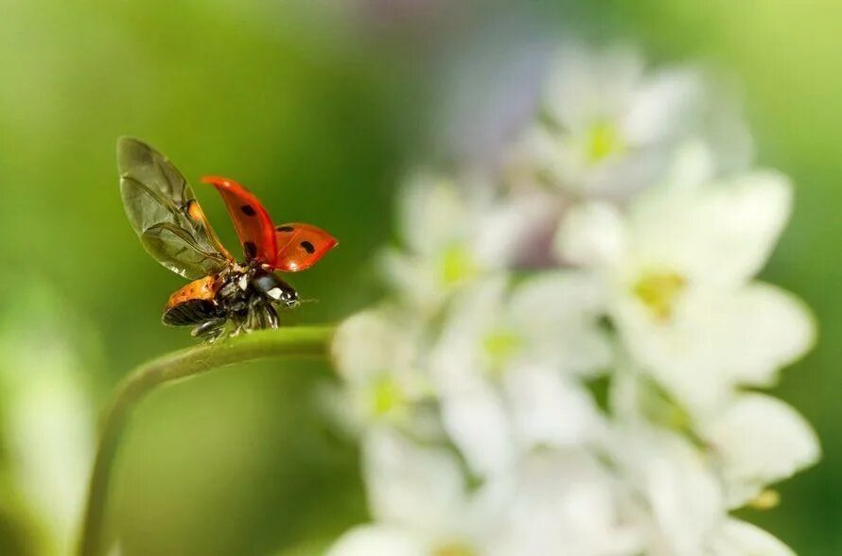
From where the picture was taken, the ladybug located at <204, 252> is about 7.1cm away.
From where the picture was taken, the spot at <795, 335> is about 7.4cm away.
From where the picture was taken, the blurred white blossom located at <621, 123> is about 7.5cm away.
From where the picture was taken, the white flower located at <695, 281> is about 7.1cm away.
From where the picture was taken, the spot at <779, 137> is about 7.7cm away.
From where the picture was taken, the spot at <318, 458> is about 7.6cm away.
